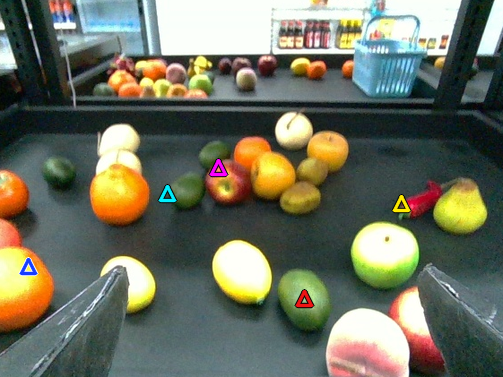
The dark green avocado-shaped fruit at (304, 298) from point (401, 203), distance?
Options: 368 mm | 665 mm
368 mm

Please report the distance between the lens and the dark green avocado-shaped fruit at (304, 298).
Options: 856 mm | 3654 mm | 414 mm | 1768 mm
414 mm

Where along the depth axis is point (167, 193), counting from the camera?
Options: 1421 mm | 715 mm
715 mm

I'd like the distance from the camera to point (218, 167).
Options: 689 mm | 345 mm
689 mm

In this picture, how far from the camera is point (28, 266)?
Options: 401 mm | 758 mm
401 mm

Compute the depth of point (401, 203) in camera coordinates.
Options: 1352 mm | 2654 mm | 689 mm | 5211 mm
689 mm

